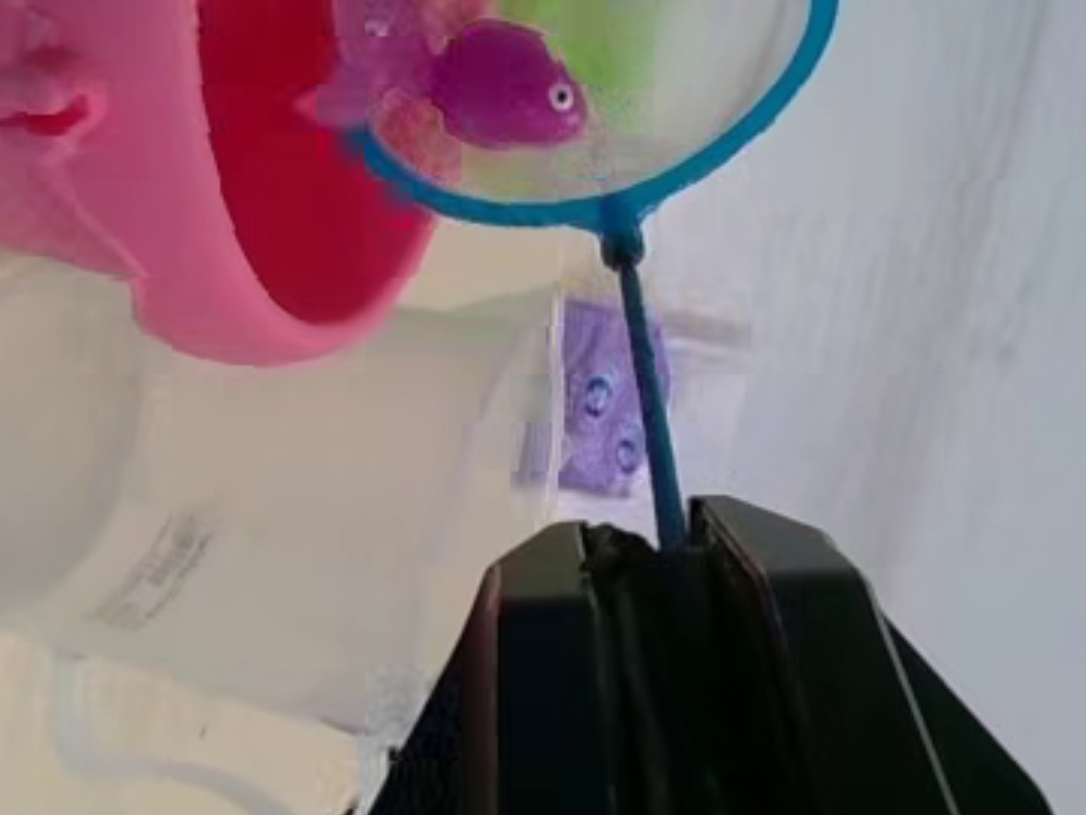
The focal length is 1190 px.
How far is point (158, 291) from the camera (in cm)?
14.6
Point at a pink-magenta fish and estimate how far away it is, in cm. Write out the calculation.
Position in the image: (493, 83)
Edges: (339, 55), (582, 88)
Size in pixels = sqrt((582 - 339)^2 + (88 - 55)^2) = 245 px
Real size ≈ 3.5 cm
Depth = focal length * real size / size in pixels = 1190 * 3.5 / 245 = 17.0 cm
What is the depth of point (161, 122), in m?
0.120
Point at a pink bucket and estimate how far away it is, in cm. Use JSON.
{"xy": [25, 22], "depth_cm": 11.4}
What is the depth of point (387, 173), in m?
0.167
